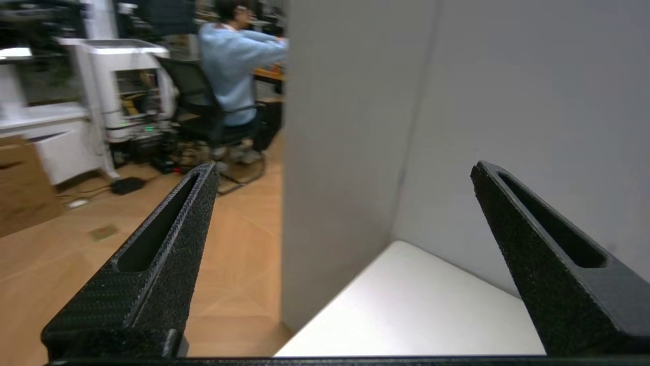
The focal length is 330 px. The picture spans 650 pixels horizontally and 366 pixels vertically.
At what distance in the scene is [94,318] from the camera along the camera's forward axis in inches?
2.49

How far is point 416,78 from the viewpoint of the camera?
67.2 centimetres

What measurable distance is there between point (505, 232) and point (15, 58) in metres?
3.284

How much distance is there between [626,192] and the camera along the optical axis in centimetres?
53.5

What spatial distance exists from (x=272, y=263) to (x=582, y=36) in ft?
5.695

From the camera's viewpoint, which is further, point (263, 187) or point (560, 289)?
point (263, 187)

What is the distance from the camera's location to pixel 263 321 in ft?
5.163

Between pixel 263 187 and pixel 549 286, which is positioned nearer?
pixel 549 286

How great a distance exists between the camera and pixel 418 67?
66.2 centimetres

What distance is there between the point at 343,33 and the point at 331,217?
513 mm

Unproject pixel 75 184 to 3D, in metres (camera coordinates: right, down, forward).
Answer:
(-1.951, 0.030, 2.576)

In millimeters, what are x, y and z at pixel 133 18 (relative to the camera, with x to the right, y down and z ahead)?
(-1541, -1323, 2655)

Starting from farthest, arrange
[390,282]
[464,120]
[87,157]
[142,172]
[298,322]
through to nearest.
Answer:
1. [142,172]
2. [87,157]
3. [298,322]
4. [390,282]
5. [464,120]

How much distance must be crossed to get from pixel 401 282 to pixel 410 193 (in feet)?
0.681

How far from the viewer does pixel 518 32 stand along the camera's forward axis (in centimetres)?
54.0

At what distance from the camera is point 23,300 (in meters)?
1.603

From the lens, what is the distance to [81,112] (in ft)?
8.220
